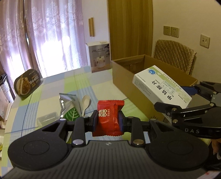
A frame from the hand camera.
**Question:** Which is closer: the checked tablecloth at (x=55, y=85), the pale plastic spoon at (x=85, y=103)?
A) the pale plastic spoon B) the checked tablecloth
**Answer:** A

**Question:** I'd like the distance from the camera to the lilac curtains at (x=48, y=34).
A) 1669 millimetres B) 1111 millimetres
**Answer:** B

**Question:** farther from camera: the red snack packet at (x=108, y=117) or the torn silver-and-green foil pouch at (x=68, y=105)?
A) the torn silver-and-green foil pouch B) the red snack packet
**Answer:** A

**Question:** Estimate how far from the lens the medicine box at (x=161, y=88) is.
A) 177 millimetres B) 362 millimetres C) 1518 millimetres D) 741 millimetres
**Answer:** A

